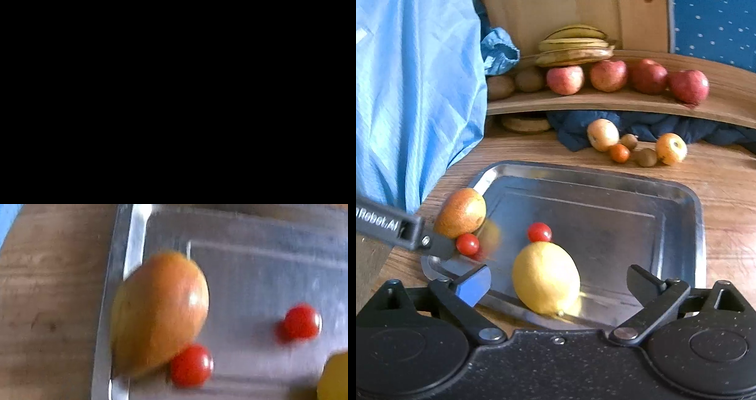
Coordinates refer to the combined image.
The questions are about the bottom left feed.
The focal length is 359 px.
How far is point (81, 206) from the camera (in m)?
0.266
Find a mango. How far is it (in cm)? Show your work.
Location: (158, 313)
Edges: (110, 349), (203, 273)
Size in the image = sqrt((203 - 110)^2 + (349 - 273)^2) = 120 px
True size: about 6.7 cm
Depth = focal length * true size / size in the image = 359 * 6.7 / 120 = 20.0 cm
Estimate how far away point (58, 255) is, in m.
0.248
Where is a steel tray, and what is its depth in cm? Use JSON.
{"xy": [285, 238], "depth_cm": 27.1}
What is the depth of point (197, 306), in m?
0.195
